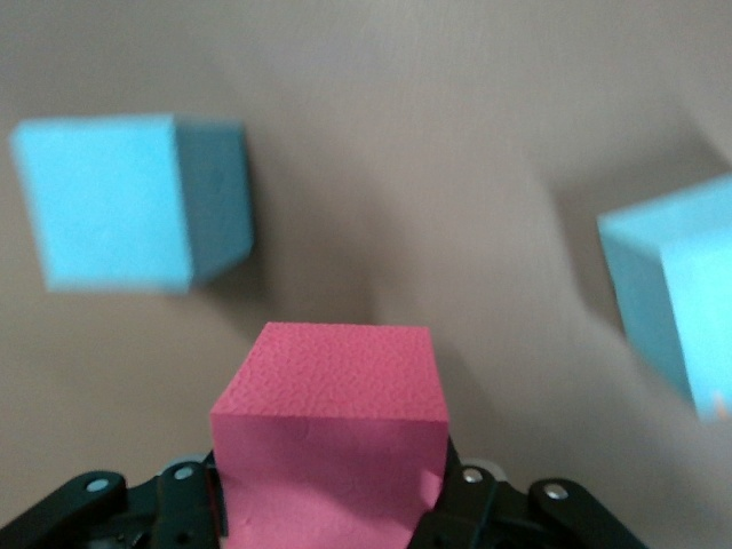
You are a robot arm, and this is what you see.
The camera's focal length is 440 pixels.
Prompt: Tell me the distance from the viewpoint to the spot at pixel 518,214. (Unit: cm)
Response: About 19.9 centimeters.

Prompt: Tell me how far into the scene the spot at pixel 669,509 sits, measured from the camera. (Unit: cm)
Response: About 23.5 centimeters.

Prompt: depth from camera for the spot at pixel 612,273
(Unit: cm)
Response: About 19.6 centimeters.

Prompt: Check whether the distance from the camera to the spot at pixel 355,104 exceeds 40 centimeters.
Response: No.

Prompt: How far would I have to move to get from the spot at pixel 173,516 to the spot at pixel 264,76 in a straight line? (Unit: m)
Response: About 0.175 meters.

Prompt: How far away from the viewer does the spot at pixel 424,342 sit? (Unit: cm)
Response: About 14.5 centimeters.

